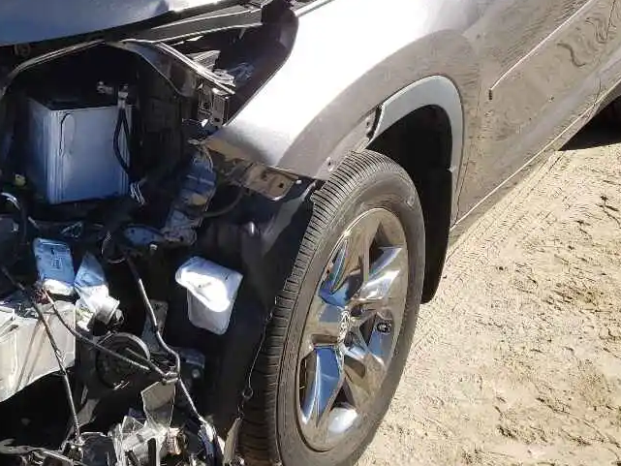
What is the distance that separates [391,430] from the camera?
3.66m

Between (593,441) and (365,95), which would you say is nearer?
(365,95)

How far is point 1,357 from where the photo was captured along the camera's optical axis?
2.30 metres

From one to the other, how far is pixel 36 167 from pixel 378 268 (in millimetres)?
1020

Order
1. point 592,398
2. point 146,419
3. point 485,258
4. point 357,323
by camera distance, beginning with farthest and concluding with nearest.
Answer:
point 485,258 → point 592,398 → point 357,323 → point 146,419

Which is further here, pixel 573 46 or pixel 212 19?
pixel 573 46

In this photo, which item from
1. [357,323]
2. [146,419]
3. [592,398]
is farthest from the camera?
[592,398]

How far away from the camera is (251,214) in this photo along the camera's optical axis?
8.55ft

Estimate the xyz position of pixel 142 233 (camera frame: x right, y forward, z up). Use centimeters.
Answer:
(-35, 252, 0)

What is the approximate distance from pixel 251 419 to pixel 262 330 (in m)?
0.25

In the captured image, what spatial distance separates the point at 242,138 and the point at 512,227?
2.66 m

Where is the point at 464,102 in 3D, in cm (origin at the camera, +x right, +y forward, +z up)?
(42, 344, 36)

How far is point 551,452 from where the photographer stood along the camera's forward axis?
365 centimetres

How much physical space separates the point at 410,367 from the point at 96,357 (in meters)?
1.69

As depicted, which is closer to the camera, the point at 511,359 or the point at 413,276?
the point at 413,276

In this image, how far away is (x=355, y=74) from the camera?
112 inches

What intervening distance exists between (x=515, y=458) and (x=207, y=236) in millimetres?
1424

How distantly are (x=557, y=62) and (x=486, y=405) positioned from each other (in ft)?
3.76

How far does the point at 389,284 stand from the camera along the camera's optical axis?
327 centimetres

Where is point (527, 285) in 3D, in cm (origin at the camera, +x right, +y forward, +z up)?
(77, 456, -18)

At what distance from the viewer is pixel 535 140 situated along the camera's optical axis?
13.6 ft

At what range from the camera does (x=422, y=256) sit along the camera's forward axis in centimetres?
338

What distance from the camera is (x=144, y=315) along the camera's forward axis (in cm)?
255
